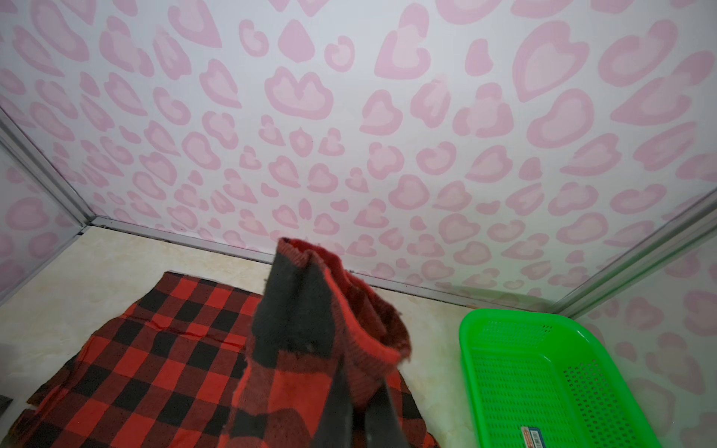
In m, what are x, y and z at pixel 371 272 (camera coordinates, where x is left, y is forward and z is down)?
(-0.037, 0.620, 0.110)

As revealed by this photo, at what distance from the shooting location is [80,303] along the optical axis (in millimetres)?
509

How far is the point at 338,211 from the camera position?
0.505 metres

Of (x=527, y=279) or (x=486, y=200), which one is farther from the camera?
(x=527, y=279)

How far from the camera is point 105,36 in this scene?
35.6 cm

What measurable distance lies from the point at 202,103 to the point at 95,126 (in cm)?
25.0

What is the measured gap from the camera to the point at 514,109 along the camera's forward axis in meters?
0.327

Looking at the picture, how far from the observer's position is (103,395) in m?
0.414

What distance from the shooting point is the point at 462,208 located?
1.461ft

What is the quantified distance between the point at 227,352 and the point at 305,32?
51.2 cm

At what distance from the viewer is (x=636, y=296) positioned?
0.442 m

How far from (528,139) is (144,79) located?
579 millimetres

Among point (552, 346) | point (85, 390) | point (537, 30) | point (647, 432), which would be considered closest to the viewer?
point (537, 30)

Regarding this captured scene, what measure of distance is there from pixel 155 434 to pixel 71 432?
0.124 metres

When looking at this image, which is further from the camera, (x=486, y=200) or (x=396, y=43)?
(x=486, y=200)

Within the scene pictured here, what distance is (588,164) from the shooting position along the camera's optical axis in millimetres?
355

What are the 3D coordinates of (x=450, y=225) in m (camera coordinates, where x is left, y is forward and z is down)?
(-0.179, 0.476, 0.001)

